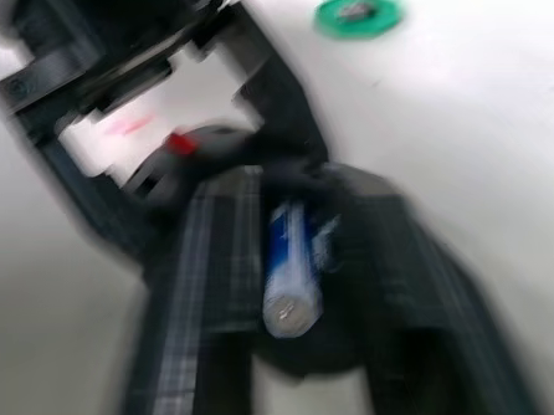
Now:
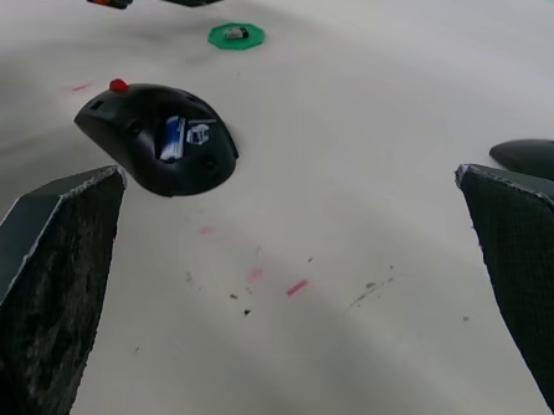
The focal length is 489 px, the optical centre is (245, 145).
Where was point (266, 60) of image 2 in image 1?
[415, 53]
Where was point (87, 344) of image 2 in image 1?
on the gripper
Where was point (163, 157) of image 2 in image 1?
hidden
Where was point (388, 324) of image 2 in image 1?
out of view
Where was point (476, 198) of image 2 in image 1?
on the gripper
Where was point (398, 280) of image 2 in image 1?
out of view
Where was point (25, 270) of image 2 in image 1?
on the gripper
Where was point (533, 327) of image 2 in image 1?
on the gripper
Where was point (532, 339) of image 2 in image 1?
on the gripper
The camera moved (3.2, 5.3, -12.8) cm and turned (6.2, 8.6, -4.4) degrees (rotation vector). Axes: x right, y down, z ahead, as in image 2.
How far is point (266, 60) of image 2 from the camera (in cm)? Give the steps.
Match in image 1: (415, 53)
Lens distortion: small
With the camera's turn undone = (415, 53) rotated by (-6.2, -8.6, 4.4) degrees = (339, 119)
Shift in x = 339 − 266 = 73 px
Pixels from centre = 339 − 245 = 94 px
Depth = (focal length × move right − pixels from centre × move ahead) ÷ shift = (489 × 3.2 − 94 × (-12.8)) ÷ 73 = (1564.8 − (-1203.2)) ÷ 73 = 2768 ÷ 73 = 37.9 cm
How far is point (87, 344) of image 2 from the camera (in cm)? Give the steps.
Match in image 1: it moves with the camera, so can't triangulate
Estimated depth ≈ 8.0 cm
